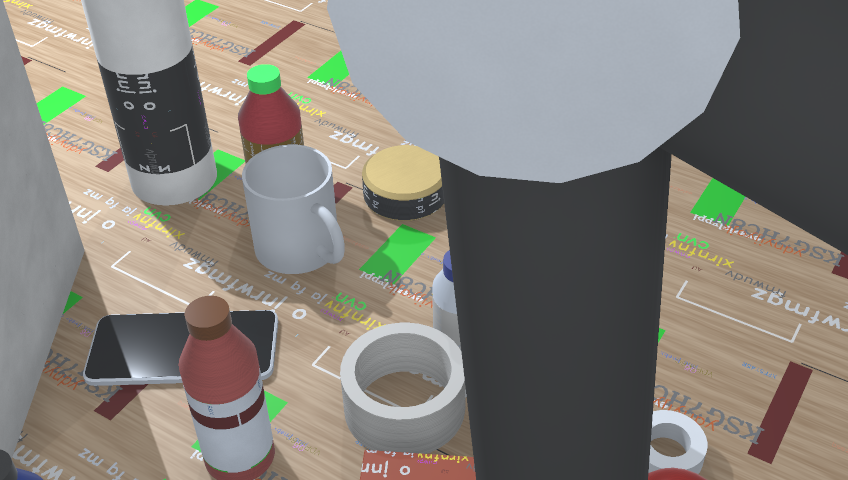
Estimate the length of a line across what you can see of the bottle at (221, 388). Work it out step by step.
Physical size ≈ 5.3 cm
Opposite edges: (186, 396), (261, 381)
Size in pixels = sqrt((261 - 186)^2 + (396 - 381)^2) = 76 px
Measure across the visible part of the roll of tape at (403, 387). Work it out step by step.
Physical size ≈ 10.5 cm
Opposite edges: (403, 323), (403, 451)
Size in pixels = 451 - 323 = 128 px
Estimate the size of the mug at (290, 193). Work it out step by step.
Physical size ≈ 12.0 cm
Opposite edges: (282, 145), (303, 272)
Size in pixels = sqrt((303 - 282)^2 + (272 - 145)^2) = 129 px
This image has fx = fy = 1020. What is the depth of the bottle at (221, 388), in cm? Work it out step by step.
Depth = focal length * physical size / size in pixels = 1020 * 5.3 / 76 = 71.1 cm
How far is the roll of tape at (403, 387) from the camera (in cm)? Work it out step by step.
Depth = focal length * physical size / size in pixels = 1020 * 10.5 / 128 = 83.7 cm
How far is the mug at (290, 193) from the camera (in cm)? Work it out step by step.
Depth = focal length * physical size / size in pixels = 1020 * 12.0 / 129 = 94.9 cm
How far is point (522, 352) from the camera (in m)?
0.38
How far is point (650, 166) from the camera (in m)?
0.34
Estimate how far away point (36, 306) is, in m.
0.86
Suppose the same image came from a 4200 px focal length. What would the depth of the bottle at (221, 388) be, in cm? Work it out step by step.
Depth = focal length * physical size / size in pixels = 4200 * 5.3 / 76 = 292.9 cm
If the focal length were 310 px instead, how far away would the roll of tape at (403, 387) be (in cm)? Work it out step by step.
Depth = focal length * physical size / size in pixels = 310 * 10.5 / 128 = 25.4 cm
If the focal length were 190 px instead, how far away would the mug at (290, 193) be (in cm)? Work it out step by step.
Depth = focal length * physical size / size in pixels = 190 * 12.0 / 129 = 17.7 cm
